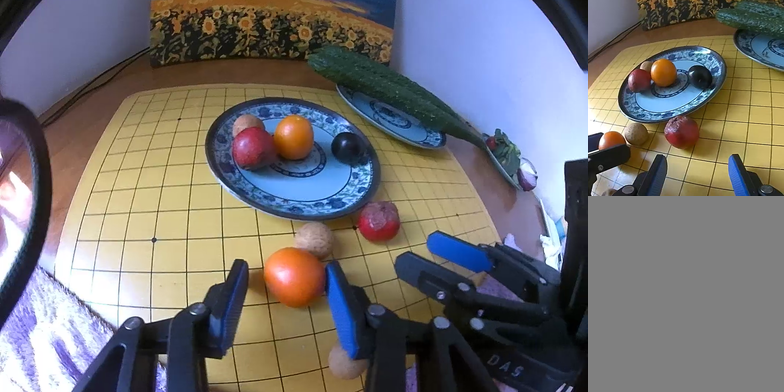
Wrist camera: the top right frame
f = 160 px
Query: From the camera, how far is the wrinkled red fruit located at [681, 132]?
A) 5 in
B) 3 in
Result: A
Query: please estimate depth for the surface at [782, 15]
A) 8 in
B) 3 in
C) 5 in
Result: A
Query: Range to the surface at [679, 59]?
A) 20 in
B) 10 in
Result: B
